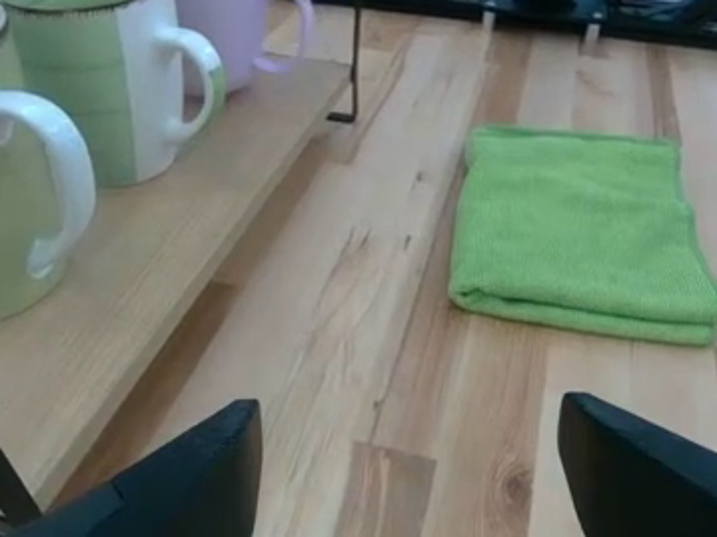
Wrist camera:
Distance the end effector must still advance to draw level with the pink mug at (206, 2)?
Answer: 34.2cm
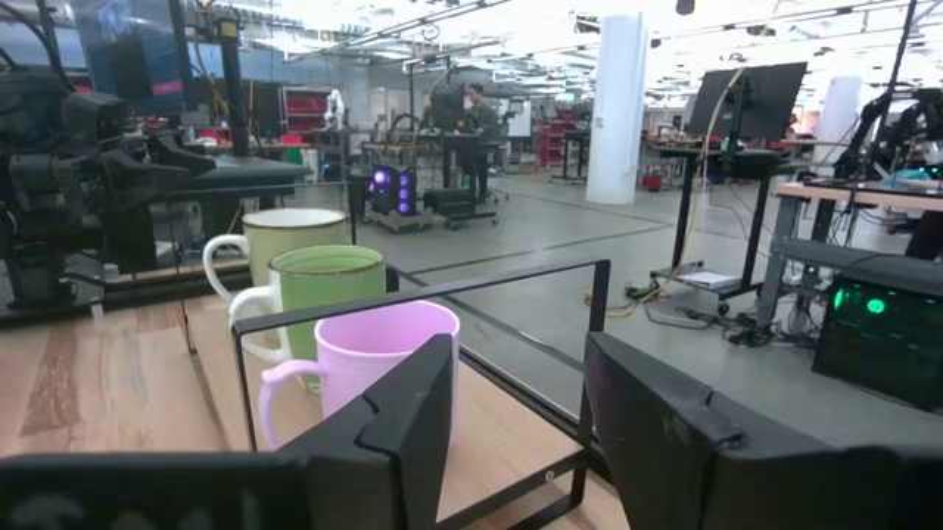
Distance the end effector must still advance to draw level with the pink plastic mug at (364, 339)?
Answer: 17.0cm
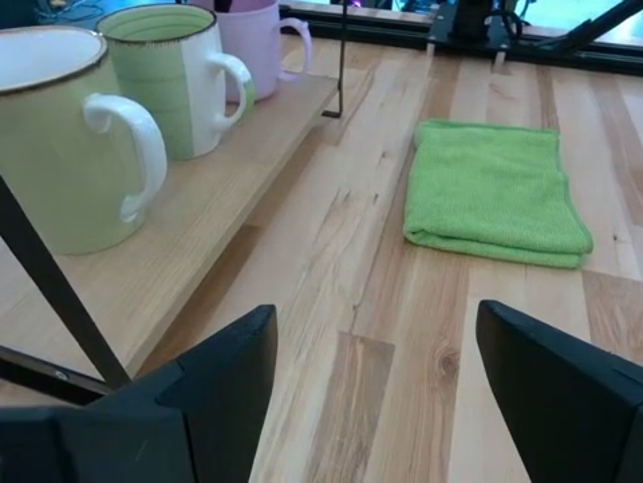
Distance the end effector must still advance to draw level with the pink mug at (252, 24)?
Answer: 34.3cm
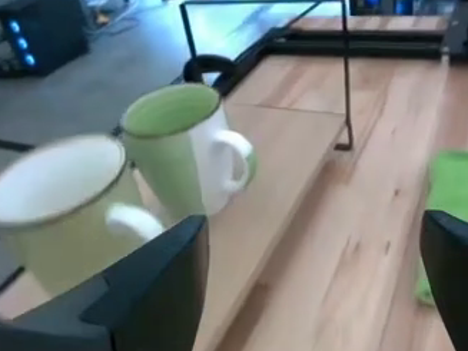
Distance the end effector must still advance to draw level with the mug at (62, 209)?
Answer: 17.2cm
